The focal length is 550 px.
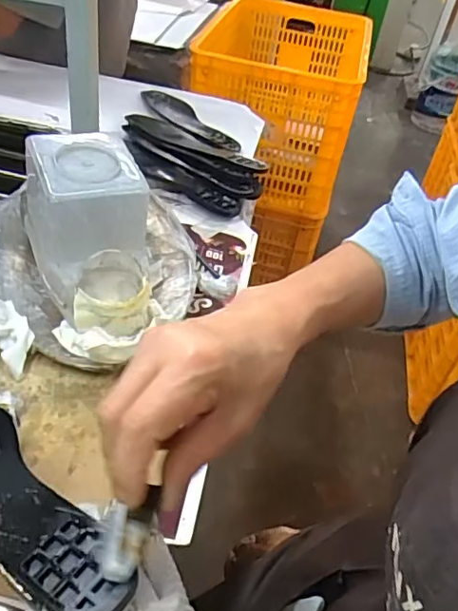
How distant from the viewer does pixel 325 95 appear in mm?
1283

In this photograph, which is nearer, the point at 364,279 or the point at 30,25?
the point at 364,279

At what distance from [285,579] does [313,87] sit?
3.689 ft

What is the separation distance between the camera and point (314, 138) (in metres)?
1.393

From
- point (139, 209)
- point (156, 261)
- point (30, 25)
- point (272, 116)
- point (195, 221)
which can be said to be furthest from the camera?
point (272, 116)

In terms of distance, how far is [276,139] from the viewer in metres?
1.400

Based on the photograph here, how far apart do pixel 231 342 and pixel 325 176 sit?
1.275 m

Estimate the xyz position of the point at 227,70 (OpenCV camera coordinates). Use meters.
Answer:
(-0.004, -0.560, 1.287)

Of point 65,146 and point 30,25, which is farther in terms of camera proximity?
point 30,25

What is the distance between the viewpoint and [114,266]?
1.836ft

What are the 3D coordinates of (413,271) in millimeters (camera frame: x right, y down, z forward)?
(130, -24, 391)

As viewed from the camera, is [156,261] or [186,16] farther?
[186,16]

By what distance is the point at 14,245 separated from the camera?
23.82 inches

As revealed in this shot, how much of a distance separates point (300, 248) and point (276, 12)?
79.1 cm

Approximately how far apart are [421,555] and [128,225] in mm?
404

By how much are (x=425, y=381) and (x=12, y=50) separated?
1263 millimetres

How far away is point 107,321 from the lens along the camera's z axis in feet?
1.667

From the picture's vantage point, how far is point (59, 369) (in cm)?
50.5

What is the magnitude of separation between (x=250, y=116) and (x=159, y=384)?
2.896ft

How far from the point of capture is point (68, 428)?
460 millimetres

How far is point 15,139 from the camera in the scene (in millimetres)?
988

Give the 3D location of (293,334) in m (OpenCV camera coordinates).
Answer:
(0.036, 0.016, 0.311)

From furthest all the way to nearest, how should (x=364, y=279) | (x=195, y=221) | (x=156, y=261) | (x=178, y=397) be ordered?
(x=195, y=221)
(x=156, y=261)
(x=364, y=279)
(x=178, y=397)
